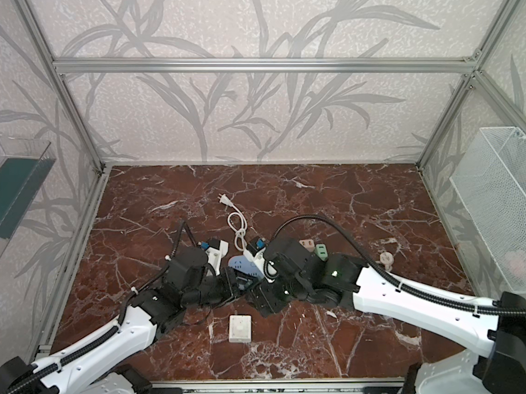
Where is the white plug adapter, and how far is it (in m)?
(240, 325), 0.839 m
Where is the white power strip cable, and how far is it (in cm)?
(237, 221), 107.8 cm
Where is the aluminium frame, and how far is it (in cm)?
(61, 67), 95.5 cm
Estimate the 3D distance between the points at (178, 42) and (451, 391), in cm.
99.0
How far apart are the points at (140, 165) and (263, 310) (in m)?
0.78
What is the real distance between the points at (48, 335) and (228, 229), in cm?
55.3
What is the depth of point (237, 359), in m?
0.82
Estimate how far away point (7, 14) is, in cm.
81.3
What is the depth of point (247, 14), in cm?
88.5
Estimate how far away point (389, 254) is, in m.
0.97
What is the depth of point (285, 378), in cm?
79.2
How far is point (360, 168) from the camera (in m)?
1.24
